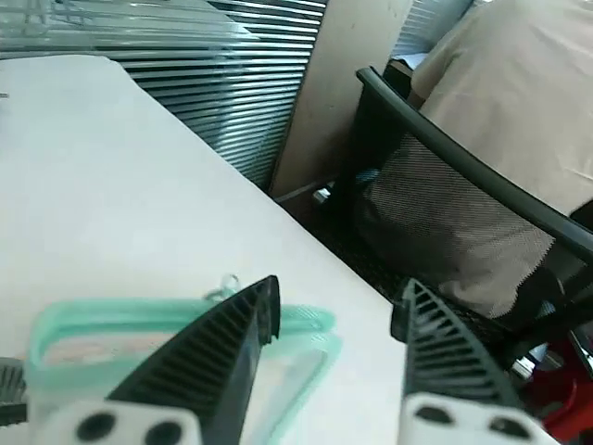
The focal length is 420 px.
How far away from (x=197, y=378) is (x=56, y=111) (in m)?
0.542

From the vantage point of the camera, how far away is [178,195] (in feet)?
1.665

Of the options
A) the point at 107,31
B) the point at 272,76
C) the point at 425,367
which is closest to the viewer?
the point at 425,367

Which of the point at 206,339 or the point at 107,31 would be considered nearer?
the point at 206,339

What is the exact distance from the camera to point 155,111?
60.8cm

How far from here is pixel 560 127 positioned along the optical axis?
62.2 cm

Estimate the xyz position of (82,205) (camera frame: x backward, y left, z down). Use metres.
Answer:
(-0.441, 0.218, -0.011)

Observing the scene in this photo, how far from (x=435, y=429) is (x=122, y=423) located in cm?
5.5

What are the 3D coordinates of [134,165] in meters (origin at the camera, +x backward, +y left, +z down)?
(-0.510, 0.189, -0.061)

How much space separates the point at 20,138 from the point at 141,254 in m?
0.201

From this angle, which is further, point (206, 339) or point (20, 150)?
point (20, 150)

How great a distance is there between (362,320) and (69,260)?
30.3 centimetres

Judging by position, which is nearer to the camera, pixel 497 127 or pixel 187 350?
pixel 187 350

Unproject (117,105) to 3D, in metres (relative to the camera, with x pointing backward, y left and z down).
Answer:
(-0.586, 0.241, -0.153)

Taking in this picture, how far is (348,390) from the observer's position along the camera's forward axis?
39.0 centimetres

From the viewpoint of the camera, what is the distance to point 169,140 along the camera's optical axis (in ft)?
1.879

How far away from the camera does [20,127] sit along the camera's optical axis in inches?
19.08

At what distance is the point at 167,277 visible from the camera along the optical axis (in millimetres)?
416

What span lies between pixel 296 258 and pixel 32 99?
1.260 ft

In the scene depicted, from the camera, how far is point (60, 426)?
72 millimetres

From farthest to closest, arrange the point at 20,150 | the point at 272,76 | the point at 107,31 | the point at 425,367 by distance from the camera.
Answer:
the point at 272,76 > the point at 107,31 > the point at 20,150 > the point at 425,367

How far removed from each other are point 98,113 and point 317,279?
1.177ft

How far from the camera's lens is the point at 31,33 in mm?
563
